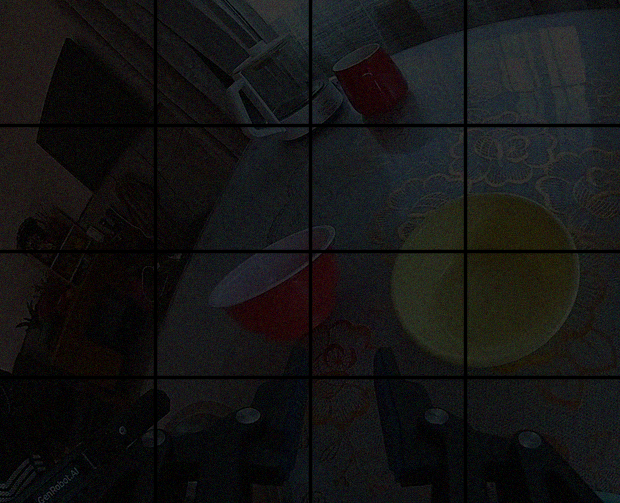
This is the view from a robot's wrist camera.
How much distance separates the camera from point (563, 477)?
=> Approximately 0.039 meters.
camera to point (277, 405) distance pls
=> Estimated at 0.084 meters.
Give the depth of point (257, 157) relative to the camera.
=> 0.615 meters from the camera.
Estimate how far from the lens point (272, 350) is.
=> Somewhere near 0.286 meters.
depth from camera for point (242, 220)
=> Maybe 0.487 meters.
